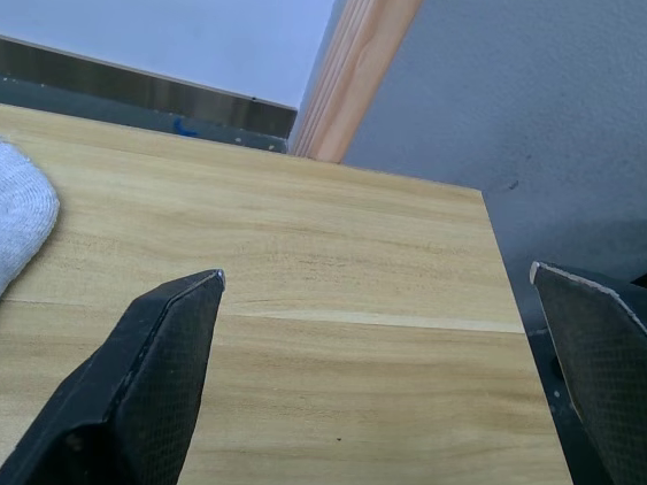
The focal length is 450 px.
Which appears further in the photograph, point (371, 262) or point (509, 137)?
point (509, 137)

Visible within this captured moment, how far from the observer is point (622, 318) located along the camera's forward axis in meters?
0.071

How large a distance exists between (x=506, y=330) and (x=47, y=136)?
238mm

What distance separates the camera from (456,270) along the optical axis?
23.8 cm

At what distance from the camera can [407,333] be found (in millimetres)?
205

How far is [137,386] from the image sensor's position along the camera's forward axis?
2.54 inches

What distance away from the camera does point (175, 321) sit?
0.077 m

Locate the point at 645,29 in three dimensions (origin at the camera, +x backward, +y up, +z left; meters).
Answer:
(-0.439, 0.219, -0.331)

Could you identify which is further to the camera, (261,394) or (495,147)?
(495,147)

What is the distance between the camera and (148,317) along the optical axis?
0.074 m

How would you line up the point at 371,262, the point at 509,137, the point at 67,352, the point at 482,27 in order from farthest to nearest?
1. the point at 509,137
2. the point at 482,27
3. the point at 371,262
4. the point at 67,352

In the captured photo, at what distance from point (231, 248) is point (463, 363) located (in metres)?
0.118

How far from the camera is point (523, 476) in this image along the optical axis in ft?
0.600

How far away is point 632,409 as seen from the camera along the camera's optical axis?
6.9 centimetres

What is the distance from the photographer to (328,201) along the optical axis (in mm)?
238

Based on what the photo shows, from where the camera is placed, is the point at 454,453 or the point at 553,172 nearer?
the point at 454,453

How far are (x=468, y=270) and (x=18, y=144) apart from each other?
0.734 ft

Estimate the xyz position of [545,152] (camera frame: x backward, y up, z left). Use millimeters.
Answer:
(-599, 124, -305)

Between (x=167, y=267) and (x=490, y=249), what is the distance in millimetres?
176

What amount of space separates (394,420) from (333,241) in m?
0.087

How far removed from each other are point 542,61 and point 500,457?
0.431 m

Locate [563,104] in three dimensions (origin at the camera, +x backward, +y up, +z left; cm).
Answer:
(-52.3, 16.7, -29.0)

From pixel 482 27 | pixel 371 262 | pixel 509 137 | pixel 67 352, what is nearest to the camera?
pixel 67 352
